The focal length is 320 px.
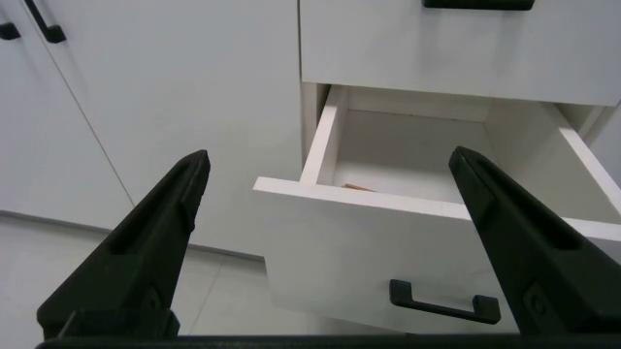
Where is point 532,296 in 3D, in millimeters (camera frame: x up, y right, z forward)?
(-31, 59, 83)

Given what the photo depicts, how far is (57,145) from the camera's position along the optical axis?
1.986 ft

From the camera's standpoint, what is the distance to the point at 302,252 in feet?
1.071

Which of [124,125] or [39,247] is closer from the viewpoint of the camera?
[124,125]

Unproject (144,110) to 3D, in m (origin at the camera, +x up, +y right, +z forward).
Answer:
(0.111, -0.263, 0.504)

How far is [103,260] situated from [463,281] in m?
0.313

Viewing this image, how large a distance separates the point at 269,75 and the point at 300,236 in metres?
0.230

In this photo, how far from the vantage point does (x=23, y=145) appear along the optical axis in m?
0.628

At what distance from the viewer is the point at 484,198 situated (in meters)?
0.106

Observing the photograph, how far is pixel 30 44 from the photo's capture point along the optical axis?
0.473 m

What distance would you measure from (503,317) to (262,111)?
387 mm

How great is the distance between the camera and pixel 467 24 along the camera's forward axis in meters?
0.343

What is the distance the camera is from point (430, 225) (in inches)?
10.45

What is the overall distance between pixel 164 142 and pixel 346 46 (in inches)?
13.63

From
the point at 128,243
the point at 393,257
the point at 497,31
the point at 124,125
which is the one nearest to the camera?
the point at 128,243

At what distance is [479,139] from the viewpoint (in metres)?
0.611

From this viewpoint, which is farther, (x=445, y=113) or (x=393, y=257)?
(x=445, y=113)

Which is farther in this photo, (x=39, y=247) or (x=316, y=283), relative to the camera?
(x=39, y=247)

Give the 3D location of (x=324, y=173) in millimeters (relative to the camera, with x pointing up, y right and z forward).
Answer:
(8, 19, 395)

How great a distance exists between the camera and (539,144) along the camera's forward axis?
0.446 metres

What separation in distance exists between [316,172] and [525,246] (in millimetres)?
270

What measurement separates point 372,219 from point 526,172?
34.2 cm

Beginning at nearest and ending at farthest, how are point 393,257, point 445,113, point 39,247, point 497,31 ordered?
1. point 393,257
2. point 497,31
3. point 445,113
4. point 39,247
